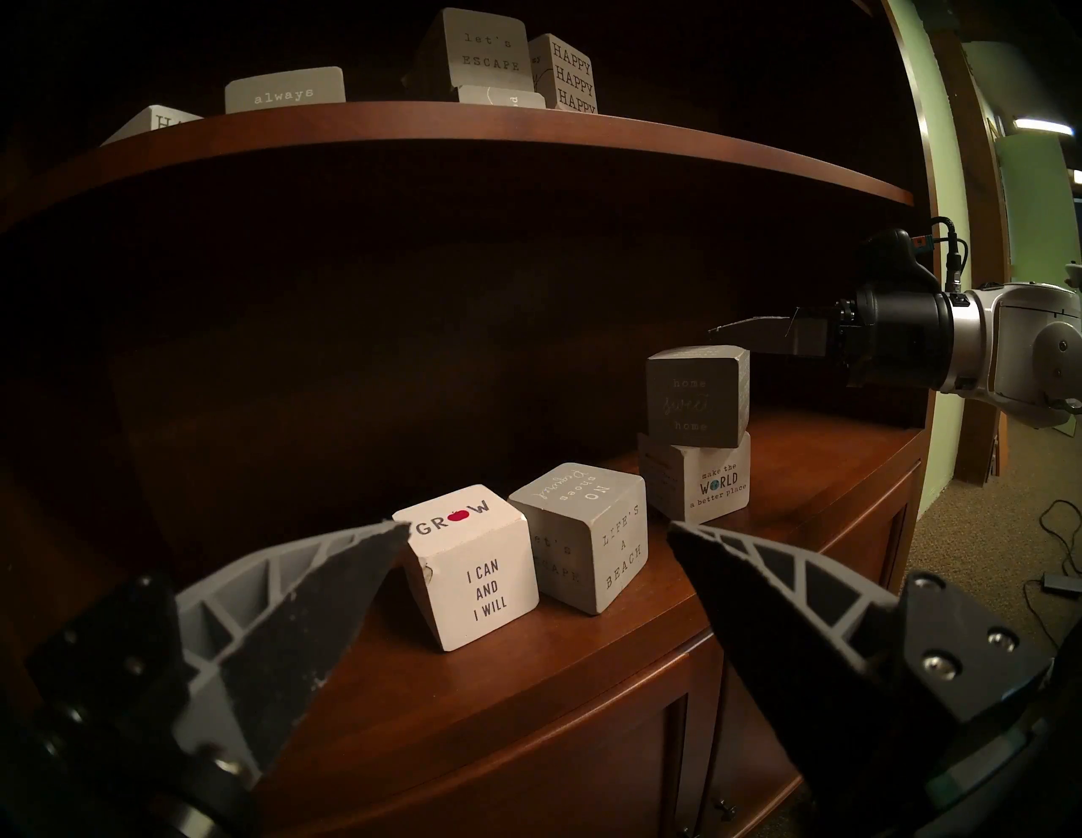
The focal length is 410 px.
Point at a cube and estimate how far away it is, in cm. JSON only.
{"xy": [584, 513], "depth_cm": 26.7}
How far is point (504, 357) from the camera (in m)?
0.496
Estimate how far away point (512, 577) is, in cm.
27.4
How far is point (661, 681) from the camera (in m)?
0.268
